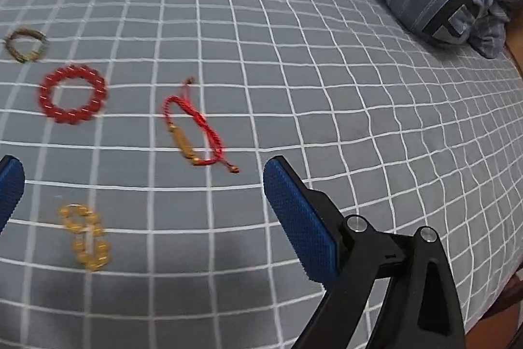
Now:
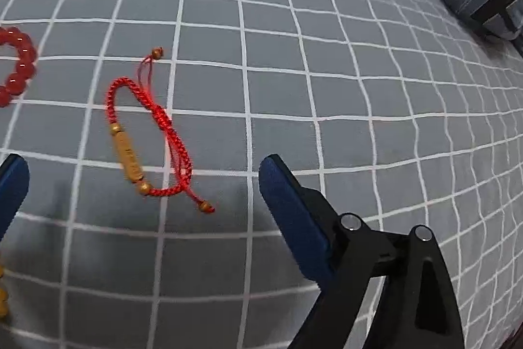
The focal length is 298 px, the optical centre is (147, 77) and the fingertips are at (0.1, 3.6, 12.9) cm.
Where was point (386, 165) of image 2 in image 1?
[348, 141]
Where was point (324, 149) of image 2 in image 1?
[302, 132]
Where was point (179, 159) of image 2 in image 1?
[214, 142]
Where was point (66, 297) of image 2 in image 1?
[153, 237]
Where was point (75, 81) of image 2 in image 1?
[139, 100]
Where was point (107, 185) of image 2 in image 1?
[172, 161]
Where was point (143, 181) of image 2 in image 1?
[194, 156]
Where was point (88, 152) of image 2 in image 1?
[157, 143]
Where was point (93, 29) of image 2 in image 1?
[144, 66]
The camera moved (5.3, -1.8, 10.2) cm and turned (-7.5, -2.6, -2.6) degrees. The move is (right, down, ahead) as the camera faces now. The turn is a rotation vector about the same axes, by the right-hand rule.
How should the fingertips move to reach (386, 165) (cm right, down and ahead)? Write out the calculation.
In image 1: (348, 141)
Lens distortion: too large to triangulate
Depth by eye ≈ 15.3 cm
Right of the camera ≈ 16.9 cm
Down from the camera ≈ 6.2 cm
From the fingertips = (right, down, depth) − fingertips = (16.9, 6.2, 15.3) − (0.1, 3.6, 12.9) = (16.8, 2.6, 2.4) cm
Between the fingers? no
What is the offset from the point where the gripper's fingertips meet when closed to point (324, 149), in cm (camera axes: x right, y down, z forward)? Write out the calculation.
In image 1: (302, 132)
Lens distortion: large, but it has little effect on this depth
Corrected for the turn = (302, 132) rotated by (7.5, 2.6, 2.6) degrees = (315, 101)
Parallax in y = 101 − 149 = -48 px
Pixels from centre = 101 − 77 = 24 px
Depth = (focal length × move down − pixels from centre × move ahead) / parallax = (298 × (-1.8) − 24 × 10.2) / (-48) = (-536.4 − 244.8) / (-48) = -781.2 / (-48) = 16.3 cm
Right of the camera ≈ 11.4 cm
Down from the camera ≈ 4.6 cm
From the fingertips = (right, down, depth) − fingertips = (11.4, 4.6, 16.3) − (0.1, 3.6, 12.9) = (11.3, 1.0, 3.4) cm
Between the fingers? no
